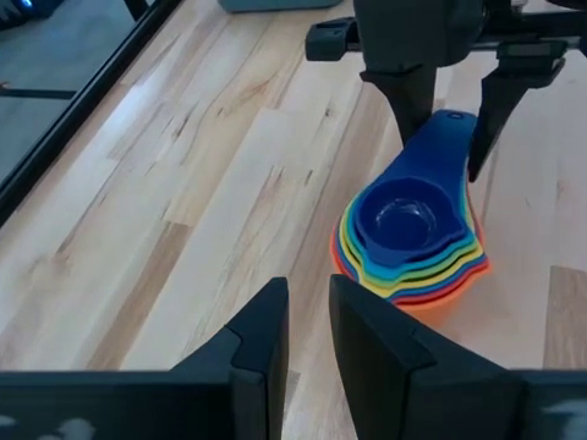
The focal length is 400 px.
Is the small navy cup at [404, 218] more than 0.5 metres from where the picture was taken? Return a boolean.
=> False
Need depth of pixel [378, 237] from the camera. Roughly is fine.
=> 0.22 metres.
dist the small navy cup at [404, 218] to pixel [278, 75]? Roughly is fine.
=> 0.28 metres.
